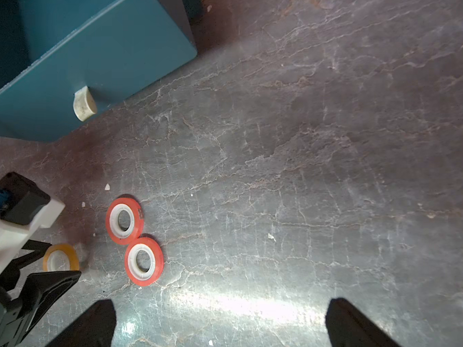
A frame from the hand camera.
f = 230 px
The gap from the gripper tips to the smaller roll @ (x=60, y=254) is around 11 inches.
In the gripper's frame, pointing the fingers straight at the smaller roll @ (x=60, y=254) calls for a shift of 8 inches left and 5 inches down.
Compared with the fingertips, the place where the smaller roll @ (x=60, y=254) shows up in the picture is higher.
